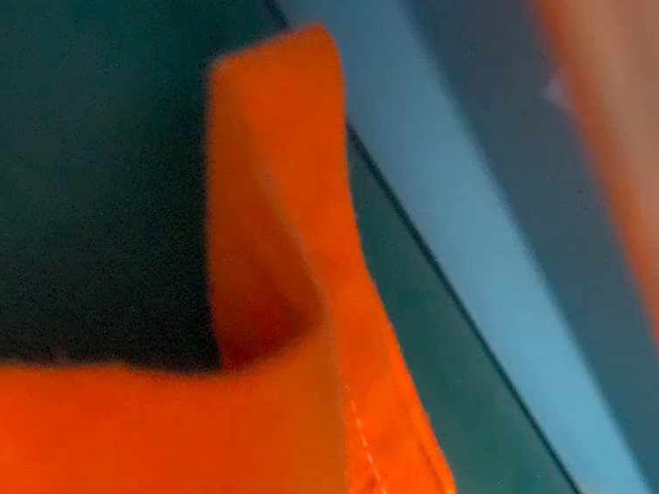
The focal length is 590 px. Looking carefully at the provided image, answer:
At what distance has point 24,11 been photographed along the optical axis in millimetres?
68

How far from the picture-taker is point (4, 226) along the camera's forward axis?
71mm

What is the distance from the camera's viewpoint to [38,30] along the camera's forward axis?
69 millimetres

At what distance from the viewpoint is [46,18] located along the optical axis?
70 mm

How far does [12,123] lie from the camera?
69mm
